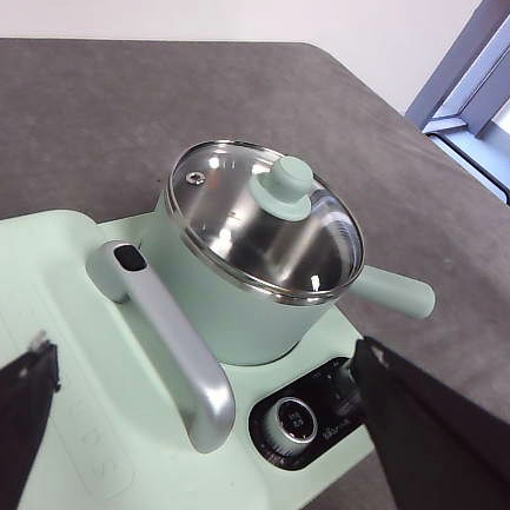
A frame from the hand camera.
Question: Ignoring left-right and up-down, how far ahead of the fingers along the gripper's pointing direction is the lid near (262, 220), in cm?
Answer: 24.7 centimetres

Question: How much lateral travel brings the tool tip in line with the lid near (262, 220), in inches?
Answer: 1.5 inches right

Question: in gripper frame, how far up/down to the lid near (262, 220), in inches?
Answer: 2.2 inches down

